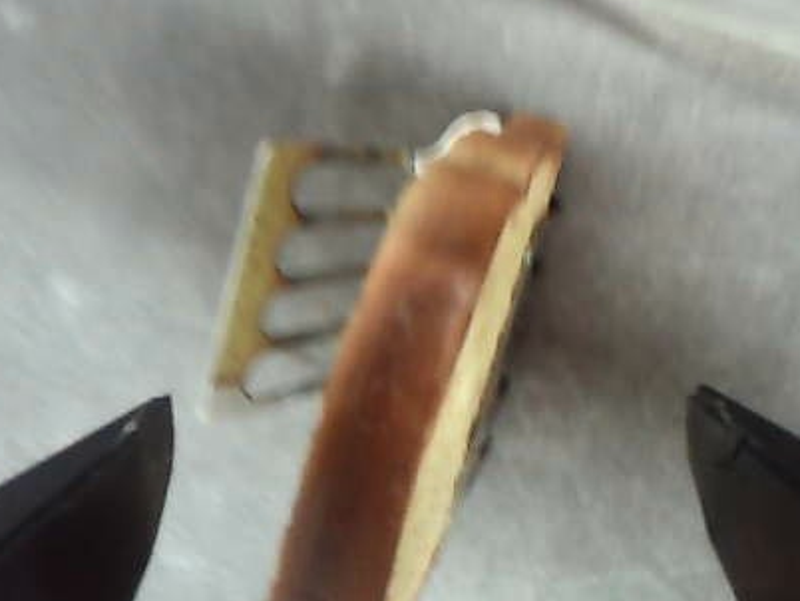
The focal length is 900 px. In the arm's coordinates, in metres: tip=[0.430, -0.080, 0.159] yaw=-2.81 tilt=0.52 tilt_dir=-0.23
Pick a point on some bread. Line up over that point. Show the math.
Bread: at (408, 416)
Where the gripper would land: (443, 414)
Gap right in the picture ≈ -0.004 m
Gap up in the picture ≈ -0.001 m
Picture right, in the arm's axes = (cos(yaw), sin(yaw)) = (cos(-2.81), sin(-2.81)) = (-0.946, -0.326)
Picture up, in the arm's axes = (-sin(yaw), cos(yaw)) = (0.326, -0.946)
Move = gap right * picture right + gap up * picture up = -0.004 * (-0.946, -0.326) + (-0.001) * (0.326, -0.946) = (0.003, 0.002) m
Target = tip + move = (0.430, -0.080) + (0.003, 0.002) = (0.433, -0.078) m
Distance to move = sqrt(0.003^2 + 0.002^2) = 0.004 m
Lined up to begin with (within 0.02 m)? 0.004 < 0.02, so yes
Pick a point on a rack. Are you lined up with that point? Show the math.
Rack: at (303, 281)
Where the gripper would land: (443, 414)
Gap right in the picture ≈ -0.107 m
Gap up in the picture ≈ 0.000 m
Picture right, in the arm's axes = (cos(yaw), sin(yaw)) = (cos(-2.81), sin(-2.81)) = (-0.946, -0.326)
Picture up, in the arm's axes = (-sin(yaw), cos(yaw)) = (0.326, -0.946)
Move = gap right * picture right + gap up * picture up = -0.107 * (-0.946, -0.326) + 0.000 * (0.326, -0.946) = (0.101, 0.035) m
Target = tip + move = (0.430, -0.080) + (0.101, 0.035) = (0.531, -0.045) m
Distance to move = sqrt(0.101^2 + 0.035^2) = 0.107 m
Lined up (within 0.02 m)? 0.107 >= 0.02, so no
